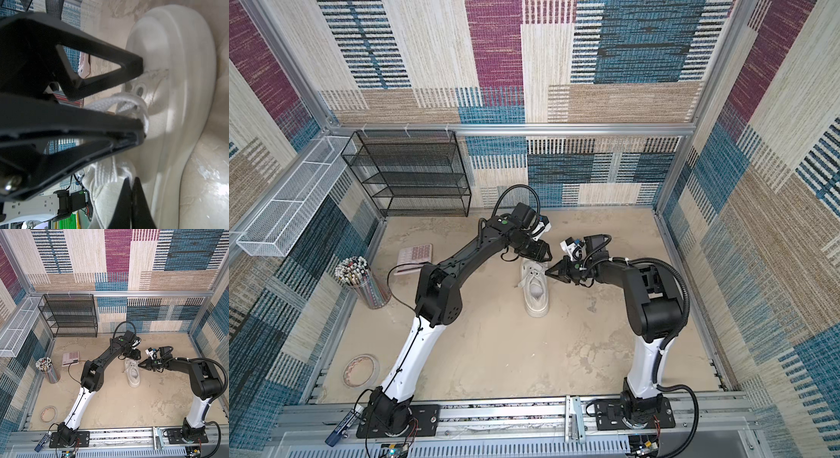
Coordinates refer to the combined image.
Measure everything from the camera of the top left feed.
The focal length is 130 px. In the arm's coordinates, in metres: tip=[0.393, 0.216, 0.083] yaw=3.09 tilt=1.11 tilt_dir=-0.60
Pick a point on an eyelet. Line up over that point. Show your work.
Eyelet: pixel (139, 91)
Spot straight below the gripper: (149, 180)
Gap right in the image ≈ 0.001 m
Gap up in the image ≈ 0.066 m
Image right, in the arm's axes = (cos(yaw), sin(yaw)) = (cos(3.09), sin(3.09)) = (-0.999, 0.052)
Image up, in the arm's axes = (-sin(yaw), cos(yaw)) = (-0.052, -0.999)
Move = gap right × image right + gap up × image up = 0.001 × (-0.999, 0.052) + 0.066 × (-0.052, -0.999) = (-0.004, -0.066) m
New position = tip + move = (0.393, 0.216) + (-0.004, -0.066) = (0.389, 0.150) m
Length of the move = √((-0.004)² + (-0.066)²) = 0.066 m
Already lined up (within 0.02 m)? 0.066 ≥ 0.02, so no
